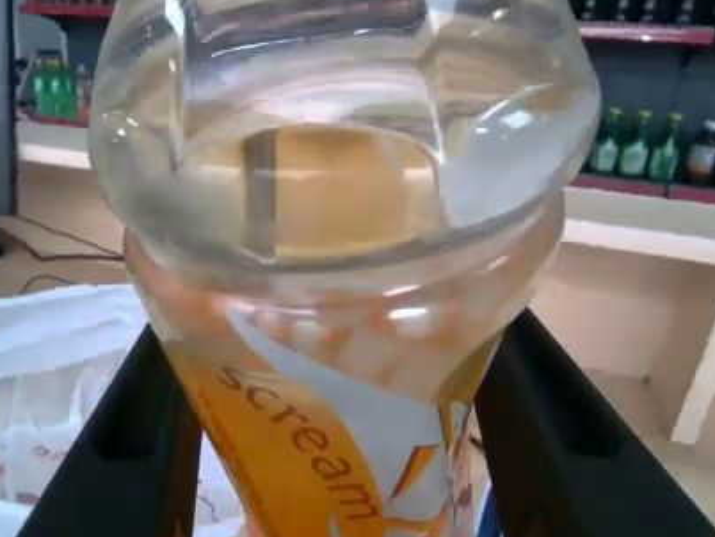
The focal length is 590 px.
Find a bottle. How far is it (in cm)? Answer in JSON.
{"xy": [706, 146], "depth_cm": 165.3}
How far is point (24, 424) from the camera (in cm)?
46.3
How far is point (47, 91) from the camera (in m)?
2.26
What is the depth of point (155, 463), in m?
0.08
